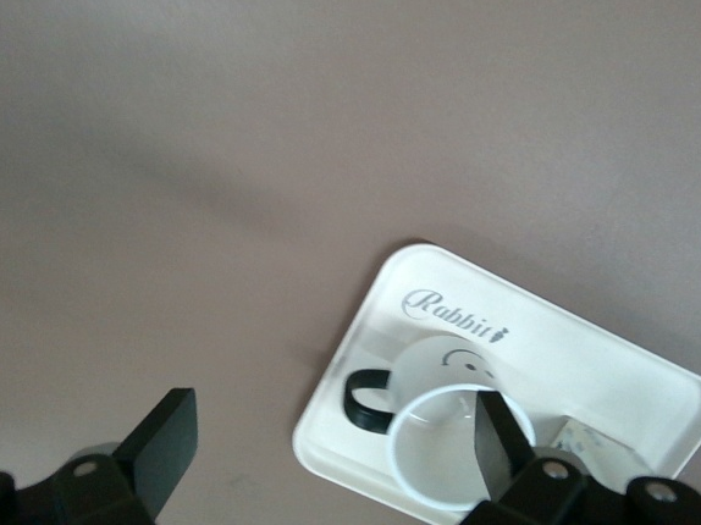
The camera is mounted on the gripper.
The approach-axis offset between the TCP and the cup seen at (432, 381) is one hundred thirty-nine millimetres.
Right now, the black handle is one hundred sixty-five millimetres from the gripper tips.
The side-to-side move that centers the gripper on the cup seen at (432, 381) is fifty-four millimetres right.
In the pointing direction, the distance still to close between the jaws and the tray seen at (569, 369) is two hundred seventeen millimetres.
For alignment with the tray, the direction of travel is right.
